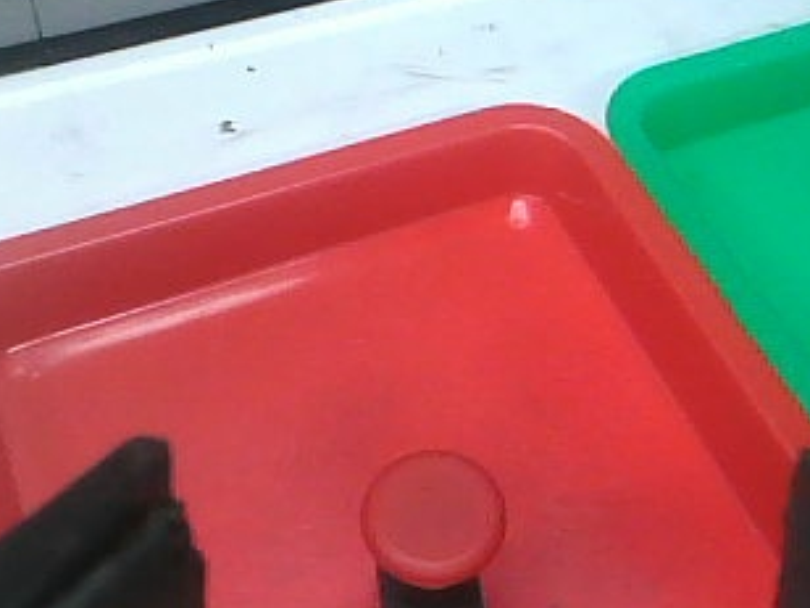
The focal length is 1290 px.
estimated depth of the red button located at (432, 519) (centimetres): 33.7
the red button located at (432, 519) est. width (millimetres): 37
